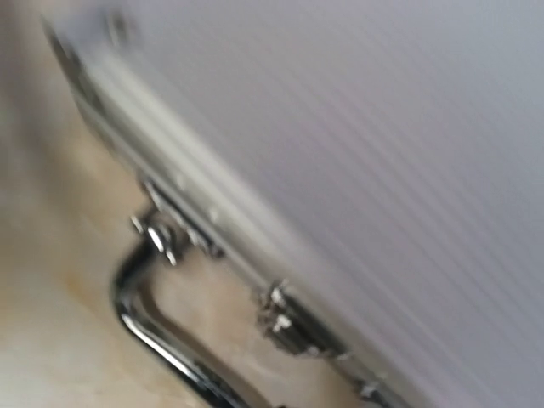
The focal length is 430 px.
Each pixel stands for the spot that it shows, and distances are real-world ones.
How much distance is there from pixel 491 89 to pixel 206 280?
115mm

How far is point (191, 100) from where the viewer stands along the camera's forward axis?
0.103m

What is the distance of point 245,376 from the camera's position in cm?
15.0

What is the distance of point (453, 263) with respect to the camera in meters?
0.108

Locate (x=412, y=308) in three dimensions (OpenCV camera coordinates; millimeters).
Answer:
(36, 26, 103)

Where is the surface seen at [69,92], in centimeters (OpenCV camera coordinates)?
(-7.8, -4.4, 16.0)

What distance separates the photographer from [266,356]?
0.153 metres

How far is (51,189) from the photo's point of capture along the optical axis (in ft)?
0.494

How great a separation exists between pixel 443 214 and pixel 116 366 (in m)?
0.118

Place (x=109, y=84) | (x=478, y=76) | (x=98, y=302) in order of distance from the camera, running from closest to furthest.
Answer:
(x=109, y=84)
(x=478, y=76)
(x=98, y=302)

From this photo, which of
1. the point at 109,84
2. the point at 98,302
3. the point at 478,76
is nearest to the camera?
the point at 109,84

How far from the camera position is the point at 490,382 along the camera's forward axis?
0.337 ft

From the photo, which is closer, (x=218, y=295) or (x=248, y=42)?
(x=248, y=42)

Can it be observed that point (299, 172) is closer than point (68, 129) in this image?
Yes

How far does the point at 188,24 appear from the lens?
107mm

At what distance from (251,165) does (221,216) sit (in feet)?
0.046

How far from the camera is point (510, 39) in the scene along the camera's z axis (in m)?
0.130

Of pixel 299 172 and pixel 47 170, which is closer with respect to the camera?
pixel 299 172

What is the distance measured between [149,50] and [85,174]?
70 mm

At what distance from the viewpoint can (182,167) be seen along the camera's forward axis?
0.326ft

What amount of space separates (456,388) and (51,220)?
14.2 centimetres

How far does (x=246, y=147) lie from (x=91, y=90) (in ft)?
0.140

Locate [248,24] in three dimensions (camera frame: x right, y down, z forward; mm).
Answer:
(-5, -48, 110)
